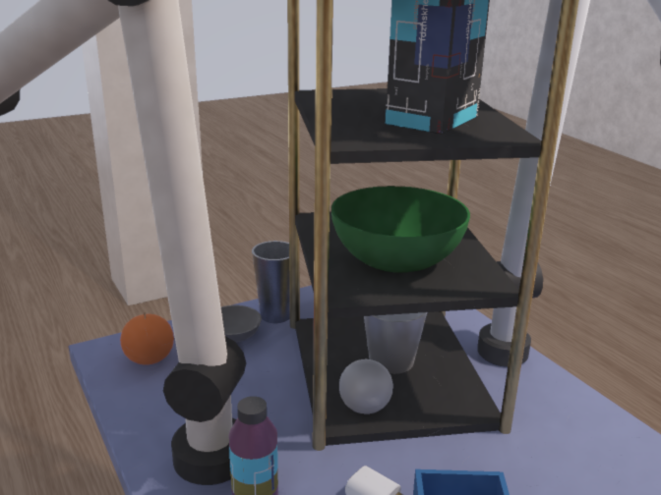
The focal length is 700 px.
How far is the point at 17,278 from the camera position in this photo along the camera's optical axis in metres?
2.728

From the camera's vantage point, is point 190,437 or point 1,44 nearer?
point 1,44

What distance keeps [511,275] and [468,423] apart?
211 mm

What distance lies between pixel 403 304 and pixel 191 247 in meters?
0.244

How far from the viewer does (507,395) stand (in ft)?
2.772

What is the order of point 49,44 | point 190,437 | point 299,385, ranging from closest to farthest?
point 49,44 < point 190,437 < point 299,385

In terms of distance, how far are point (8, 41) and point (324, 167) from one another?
1.044 ft

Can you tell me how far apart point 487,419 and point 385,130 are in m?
0.383

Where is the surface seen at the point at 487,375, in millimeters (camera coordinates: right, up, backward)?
(218, -178, -979)

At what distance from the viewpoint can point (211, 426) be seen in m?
0.765

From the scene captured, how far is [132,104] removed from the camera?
227.8 centimetres

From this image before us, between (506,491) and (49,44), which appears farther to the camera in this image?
(506,491)

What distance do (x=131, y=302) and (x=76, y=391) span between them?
513mm

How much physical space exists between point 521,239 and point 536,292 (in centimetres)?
8.9

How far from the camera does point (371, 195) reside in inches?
36.12

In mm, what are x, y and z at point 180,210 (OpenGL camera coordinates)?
(-141, 35, -662)

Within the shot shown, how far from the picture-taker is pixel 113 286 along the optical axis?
8.804 ft

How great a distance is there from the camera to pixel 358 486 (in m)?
0.752

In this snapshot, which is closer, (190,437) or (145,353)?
(190,437)

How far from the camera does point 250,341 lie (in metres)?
1.047

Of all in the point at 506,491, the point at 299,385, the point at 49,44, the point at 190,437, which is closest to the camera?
the point at 49,44

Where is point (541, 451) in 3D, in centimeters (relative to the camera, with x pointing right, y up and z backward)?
(25.2, -24.3, -84.0)

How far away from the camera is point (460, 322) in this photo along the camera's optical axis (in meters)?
1.107
